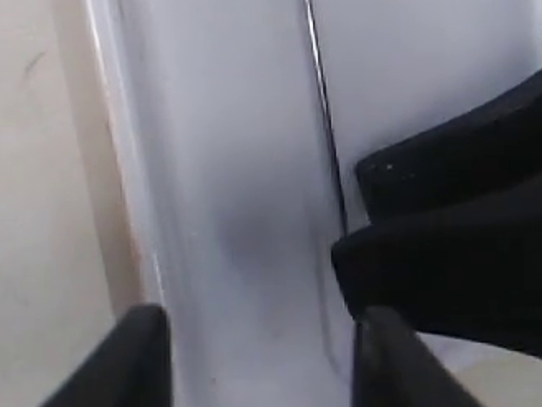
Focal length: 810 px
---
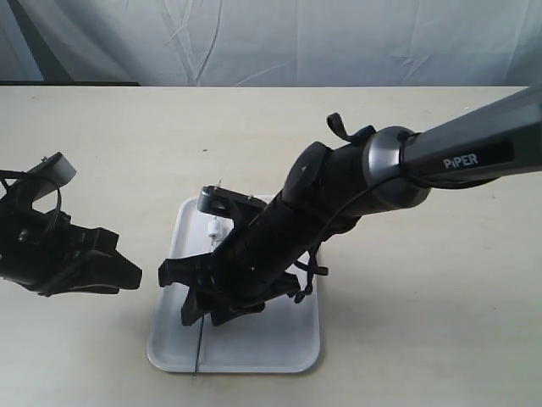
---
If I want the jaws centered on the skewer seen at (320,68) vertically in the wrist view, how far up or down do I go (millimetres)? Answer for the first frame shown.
Up by 14 mm.

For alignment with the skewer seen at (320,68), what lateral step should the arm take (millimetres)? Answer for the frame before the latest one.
Right by 16 mm.

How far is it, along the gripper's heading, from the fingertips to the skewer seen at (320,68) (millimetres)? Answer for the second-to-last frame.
Approximately 116 mm.

